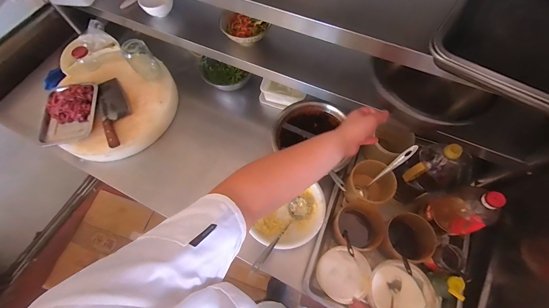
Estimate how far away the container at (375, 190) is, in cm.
75.8
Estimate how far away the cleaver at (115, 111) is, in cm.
89.4
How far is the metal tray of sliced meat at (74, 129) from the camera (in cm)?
88.4
